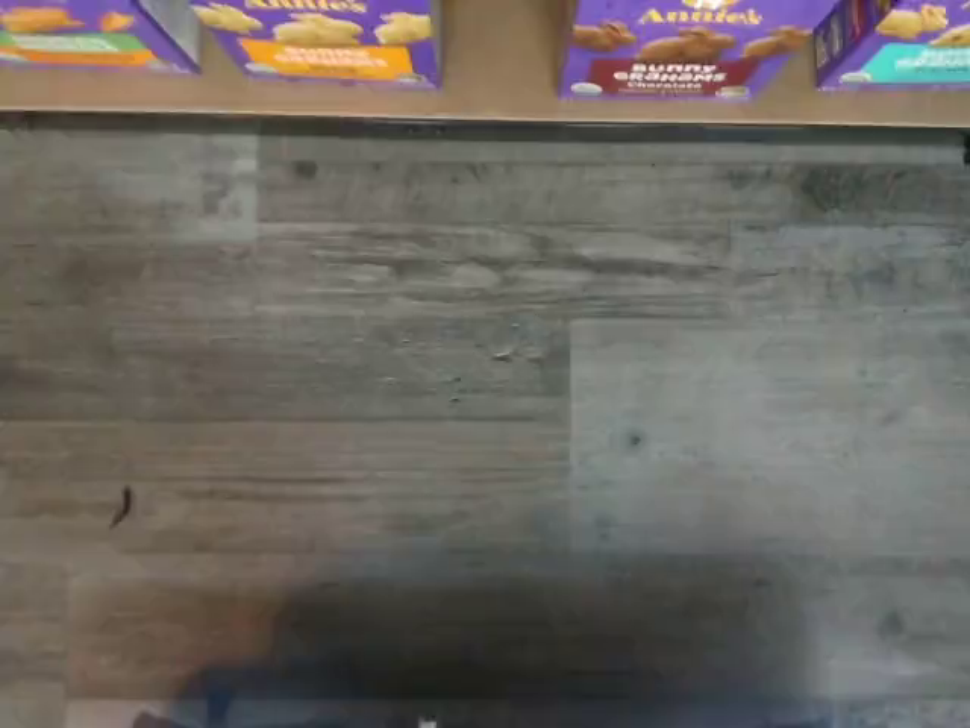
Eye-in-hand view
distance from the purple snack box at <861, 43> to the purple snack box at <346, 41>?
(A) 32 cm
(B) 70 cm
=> A
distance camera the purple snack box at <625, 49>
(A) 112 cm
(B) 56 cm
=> B
